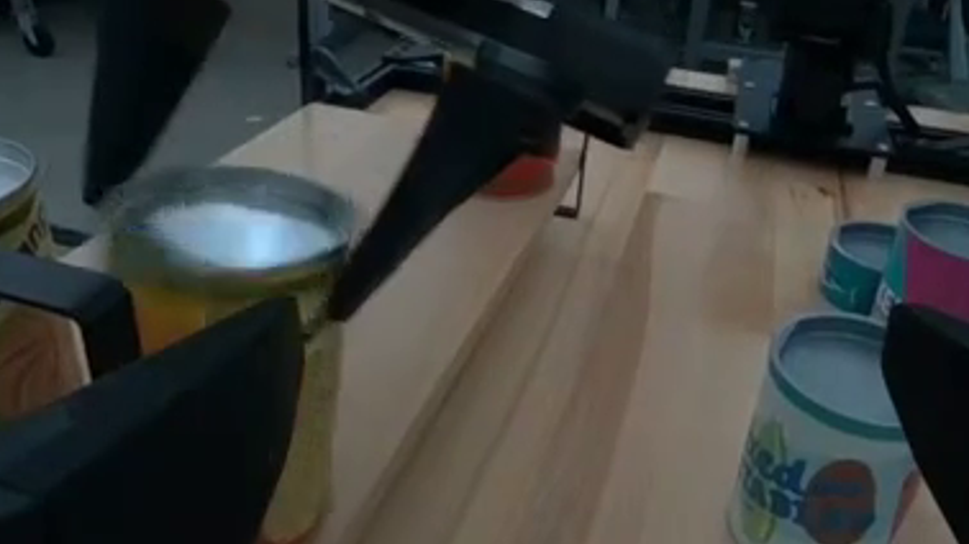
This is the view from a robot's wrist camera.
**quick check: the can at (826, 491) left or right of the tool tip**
right

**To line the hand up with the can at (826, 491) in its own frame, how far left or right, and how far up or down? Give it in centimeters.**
9 centimeters right; 13 centimeters down.

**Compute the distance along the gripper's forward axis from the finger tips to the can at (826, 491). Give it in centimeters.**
13 centimeters forward.

